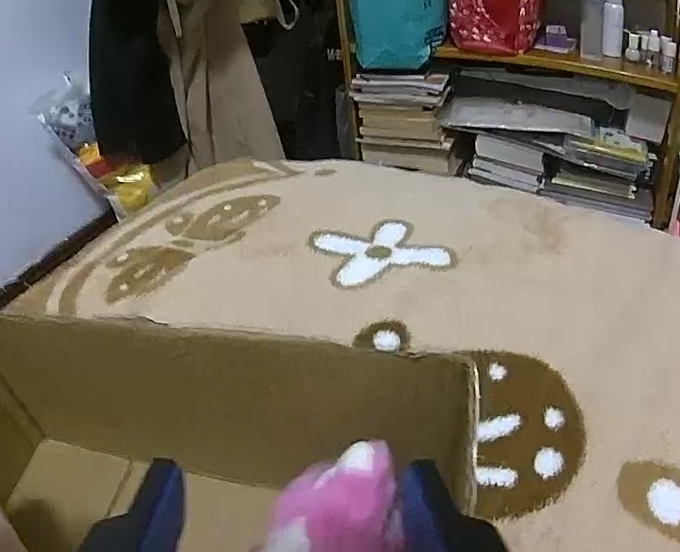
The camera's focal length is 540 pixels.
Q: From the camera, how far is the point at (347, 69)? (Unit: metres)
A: Looks like 1.091 m.
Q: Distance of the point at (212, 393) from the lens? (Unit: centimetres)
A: It's roughly 21.5 cm from the lens.
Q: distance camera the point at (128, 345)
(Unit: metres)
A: Roughly 0.208 m.
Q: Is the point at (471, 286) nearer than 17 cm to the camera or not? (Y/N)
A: N
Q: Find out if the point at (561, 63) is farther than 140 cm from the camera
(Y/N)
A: N
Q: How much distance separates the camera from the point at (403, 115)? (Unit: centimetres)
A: Estimated at 108.8 cm.
